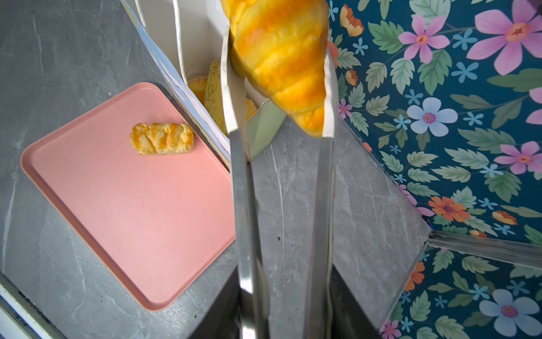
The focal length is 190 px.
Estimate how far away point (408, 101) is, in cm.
41.6
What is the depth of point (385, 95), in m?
0.443
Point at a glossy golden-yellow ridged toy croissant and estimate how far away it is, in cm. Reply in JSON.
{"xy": [277, 30], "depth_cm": 9.9}
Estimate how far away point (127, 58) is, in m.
0.431
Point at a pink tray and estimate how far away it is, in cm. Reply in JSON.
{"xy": [147, 208], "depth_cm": 38.8}
